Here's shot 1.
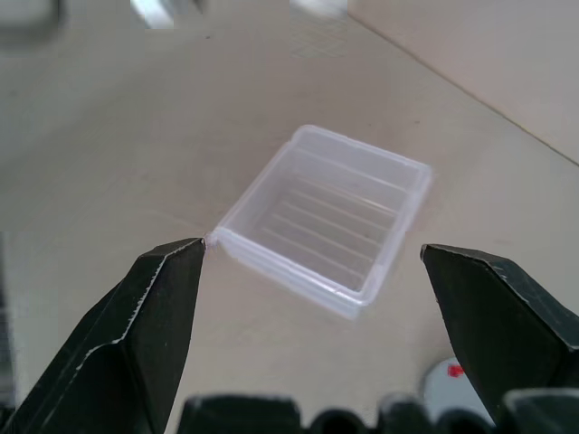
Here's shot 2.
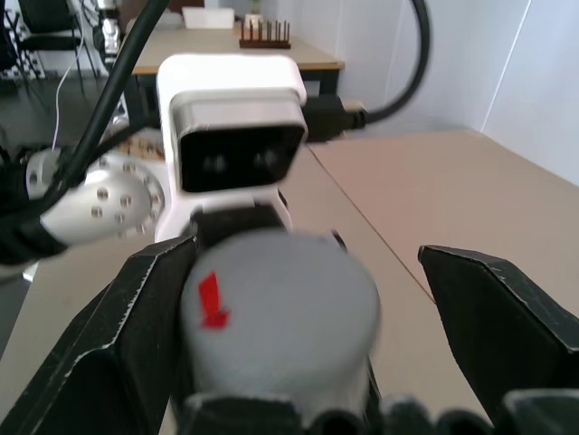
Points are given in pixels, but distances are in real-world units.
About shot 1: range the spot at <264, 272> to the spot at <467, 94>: 25.2 centimeters.
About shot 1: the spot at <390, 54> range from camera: 36.4 centimeters.
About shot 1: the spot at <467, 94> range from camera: 32.6 centimeters.
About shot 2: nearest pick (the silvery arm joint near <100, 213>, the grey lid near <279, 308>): The grey lid.
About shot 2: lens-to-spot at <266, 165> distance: 12.8 centimeters.
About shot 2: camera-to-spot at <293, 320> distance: 7.7 centimeters.
